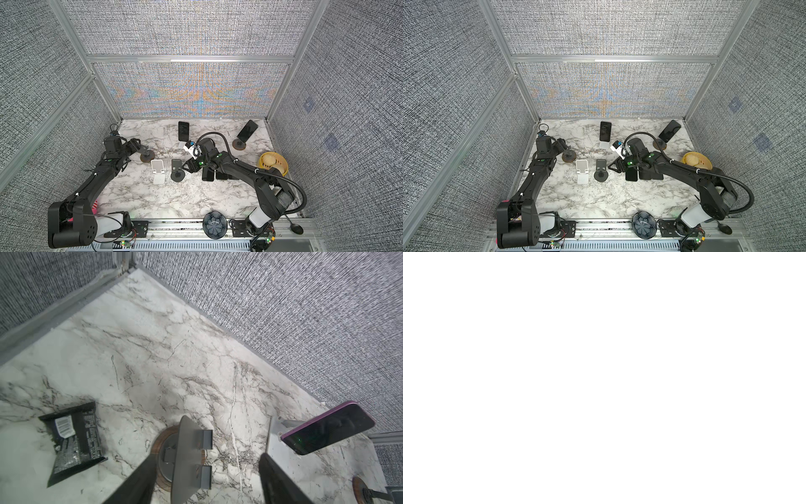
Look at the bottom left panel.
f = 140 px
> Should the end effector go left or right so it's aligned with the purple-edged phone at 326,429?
right
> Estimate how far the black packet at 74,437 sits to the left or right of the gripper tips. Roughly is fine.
16cm left
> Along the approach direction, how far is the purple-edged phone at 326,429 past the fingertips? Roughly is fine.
roughly 14cm
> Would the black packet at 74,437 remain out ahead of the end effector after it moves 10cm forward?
no
